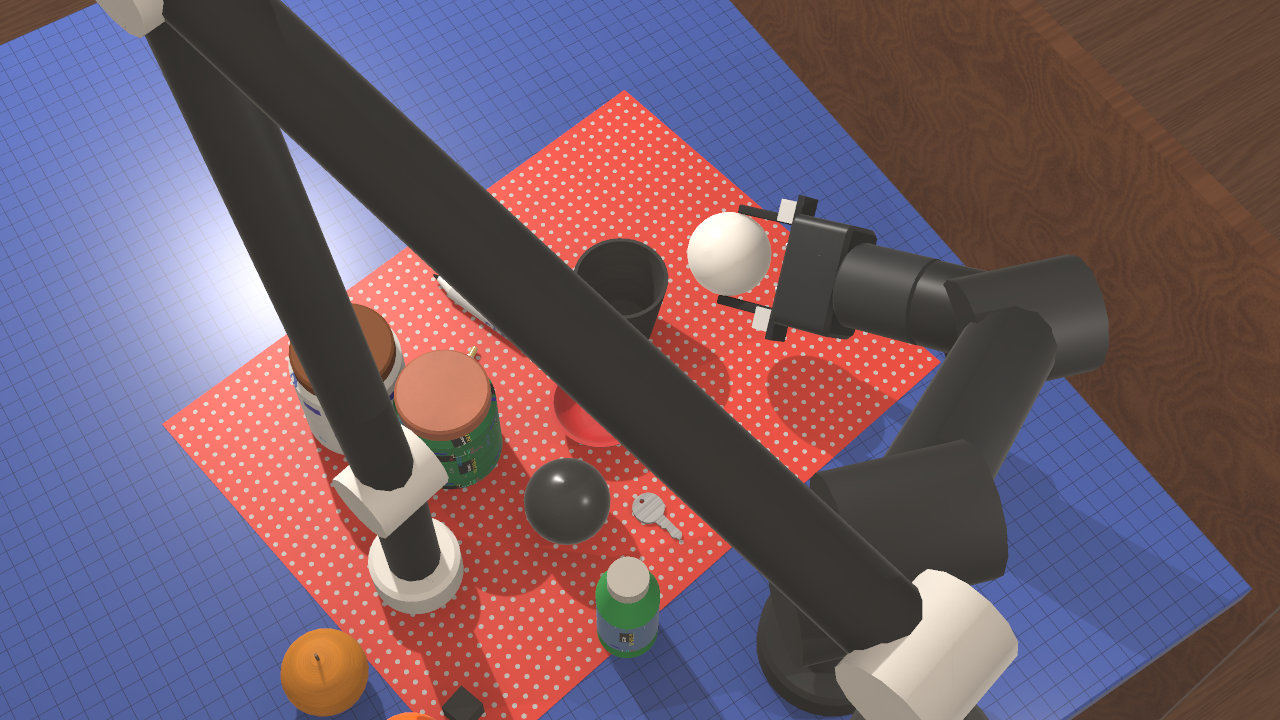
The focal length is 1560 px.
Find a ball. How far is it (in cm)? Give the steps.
Location: (729, 253)
Edges: (700, 224), (758, 283)
Size in the image = sqrt((758 - 700)^2 + (283 - 224)^2) = 83 px
Actual size ≈ 6.4 cm
Distance = focal length * actual size / size in the image = 1560 * 6.4 / 83 = 120.3 cm
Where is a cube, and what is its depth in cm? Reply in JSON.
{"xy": [463, 706], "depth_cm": 113.3}
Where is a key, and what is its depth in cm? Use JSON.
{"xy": [653, 513], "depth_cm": 122.9}
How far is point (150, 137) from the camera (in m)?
1.406
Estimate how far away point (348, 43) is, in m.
1.462
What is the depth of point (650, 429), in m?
0.649
